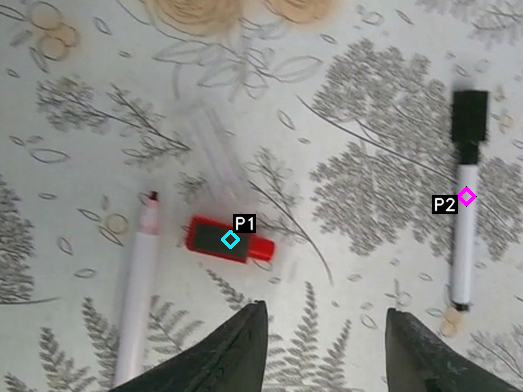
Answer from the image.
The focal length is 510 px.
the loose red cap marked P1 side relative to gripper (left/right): left
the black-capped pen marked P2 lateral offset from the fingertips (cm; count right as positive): +6.5
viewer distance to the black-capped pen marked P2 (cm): 23.6
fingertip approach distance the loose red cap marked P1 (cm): 4.8
